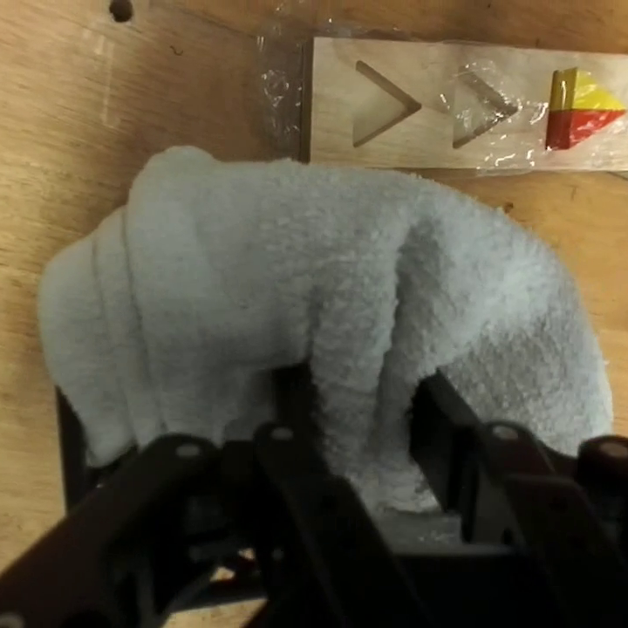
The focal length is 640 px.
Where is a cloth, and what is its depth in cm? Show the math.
Position in the image: (263, 267)
Edge pixels: (39, 300), (603, 367)
Size in the image = √((603 - 39)² + (367 - 300)²) = 568 px
True size ≈ 14.7 cm
Distance = focal length · true size / size in the image = 640 · 14.7 / 568 = 16.6 cm
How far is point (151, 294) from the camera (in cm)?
15.4
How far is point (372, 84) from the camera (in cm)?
27.6
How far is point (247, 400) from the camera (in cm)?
15.8
